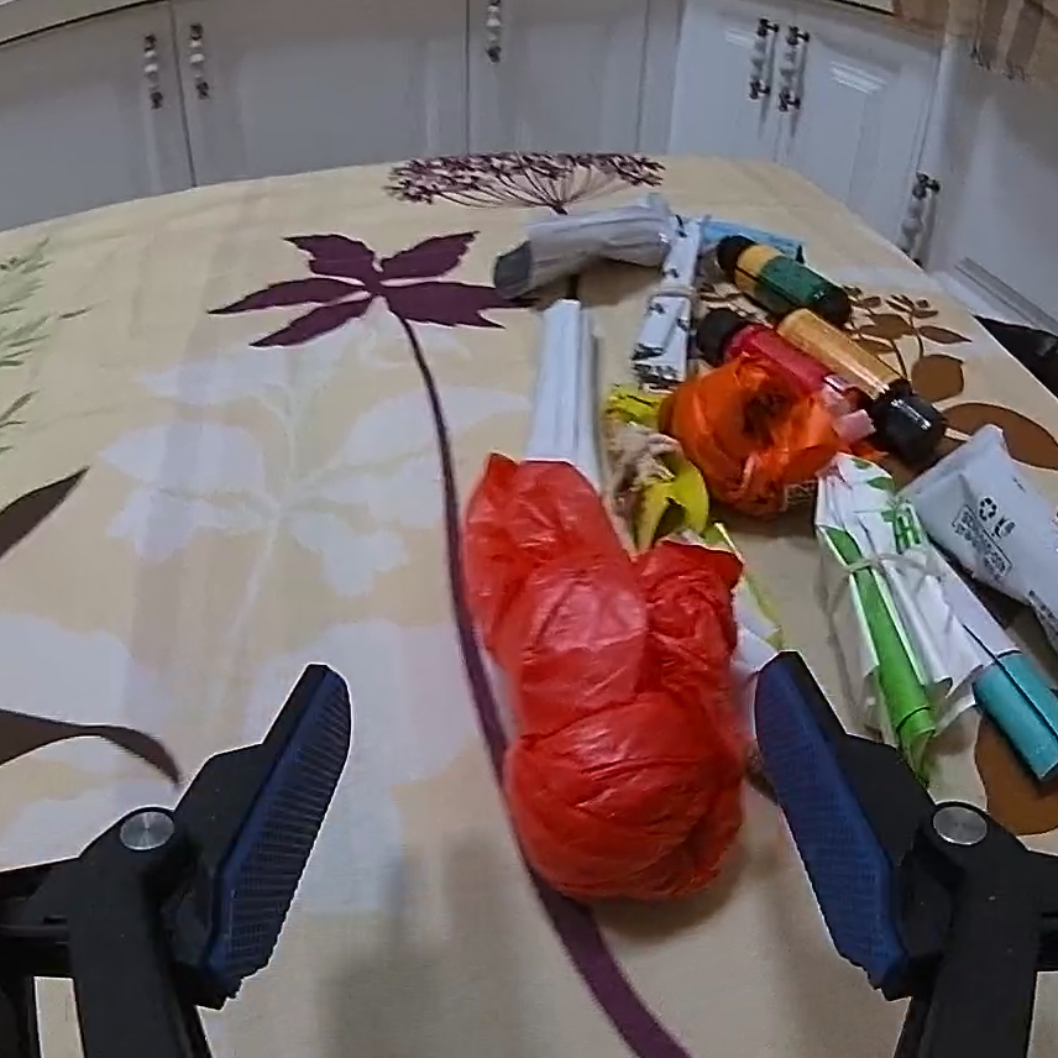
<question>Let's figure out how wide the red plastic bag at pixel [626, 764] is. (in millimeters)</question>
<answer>Looks like 39 millimeters.</answer>
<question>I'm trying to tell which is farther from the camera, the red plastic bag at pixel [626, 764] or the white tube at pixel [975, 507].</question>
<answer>The farther one is the white tube.</answer>
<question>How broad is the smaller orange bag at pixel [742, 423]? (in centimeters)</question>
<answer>It measures about 4.1 centimeters.</answer>
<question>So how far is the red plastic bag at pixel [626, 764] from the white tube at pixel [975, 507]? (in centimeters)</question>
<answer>About 13.6 centimeters.</answer>
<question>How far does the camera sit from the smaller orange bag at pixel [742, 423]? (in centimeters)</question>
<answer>19.8 centimeters.</answer>
